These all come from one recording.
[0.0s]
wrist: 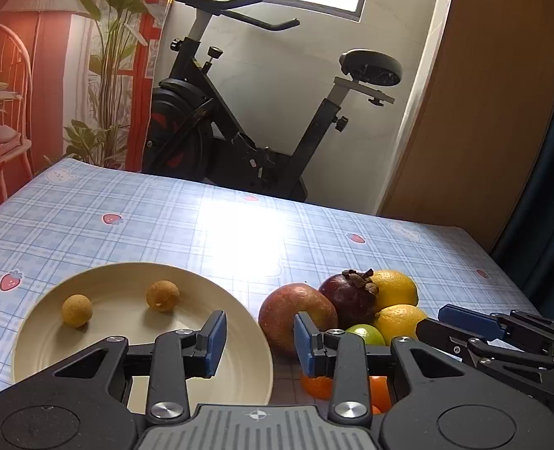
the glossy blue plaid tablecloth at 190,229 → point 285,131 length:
41.5 inches.
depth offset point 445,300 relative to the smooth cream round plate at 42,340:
8.3 inches.
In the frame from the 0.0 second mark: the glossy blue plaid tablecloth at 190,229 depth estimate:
15.1 inches.
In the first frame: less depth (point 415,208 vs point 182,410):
Point 182,410.
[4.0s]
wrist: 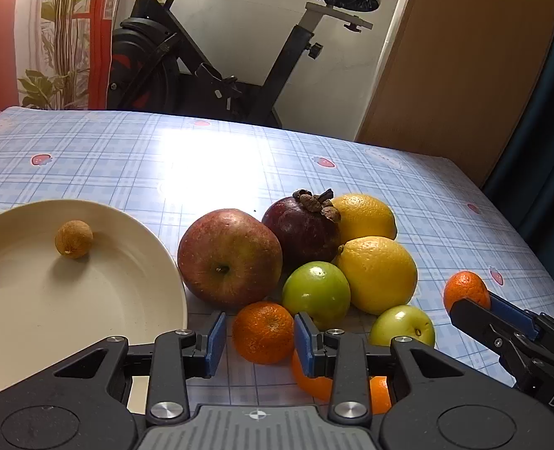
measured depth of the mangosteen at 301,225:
8.4 inches.
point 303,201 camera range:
8.6 inches.
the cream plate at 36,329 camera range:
5.6 inches.
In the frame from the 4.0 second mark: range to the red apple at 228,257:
6.8 inches.
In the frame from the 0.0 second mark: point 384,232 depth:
20.6 inches.
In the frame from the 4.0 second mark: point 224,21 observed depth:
42.7 inches.
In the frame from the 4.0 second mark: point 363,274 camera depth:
8.0 inches.
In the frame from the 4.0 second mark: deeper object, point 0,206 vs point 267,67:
Point 267,67.
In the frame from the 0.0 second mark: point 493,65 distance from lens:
19.5 inches.
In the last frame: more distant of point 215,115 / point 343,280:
Point 215,115.
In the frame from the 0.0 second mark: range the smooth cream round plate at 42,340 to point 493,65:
33.8 inches.
